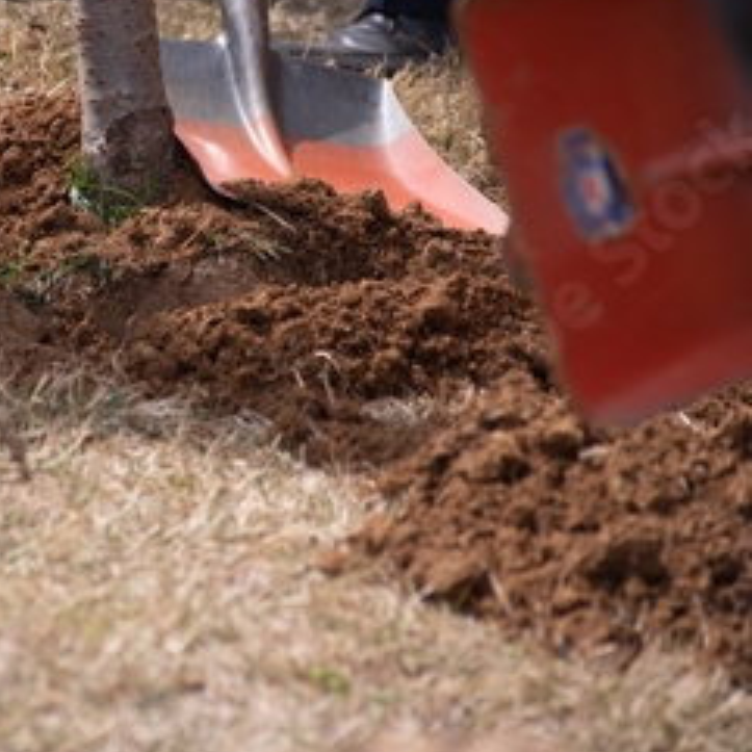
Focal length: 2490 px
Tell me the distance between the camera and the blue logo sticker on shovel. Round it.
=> Looks like 5ft.
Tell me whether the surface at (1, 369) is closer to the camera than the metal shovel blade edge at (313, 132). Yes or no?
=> Yes
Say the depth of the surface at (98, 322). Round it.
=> About 7ft.
